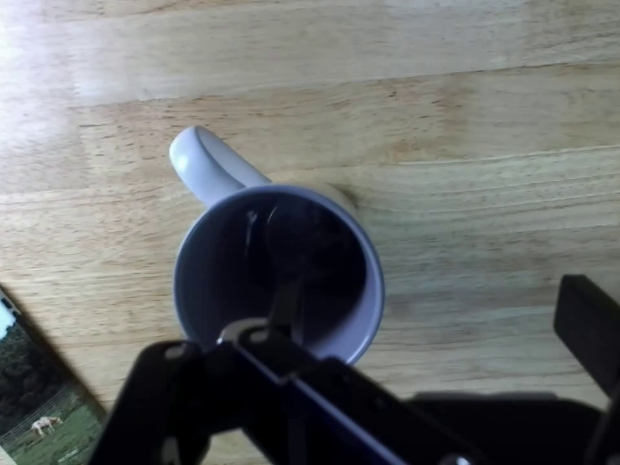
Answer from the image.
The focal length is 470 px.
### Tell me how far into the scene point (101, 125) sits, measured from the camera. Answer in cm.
31.5 centimetres

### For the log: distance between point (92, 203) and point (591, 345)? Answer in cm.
30.1 centimetres

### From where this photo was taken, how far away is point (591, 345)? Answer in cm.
13.2 centimetres

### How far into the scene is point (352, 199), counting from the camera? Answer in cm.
30.7 centimetres

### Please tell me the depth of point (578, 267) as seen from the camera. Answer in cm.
30.0 centimetres

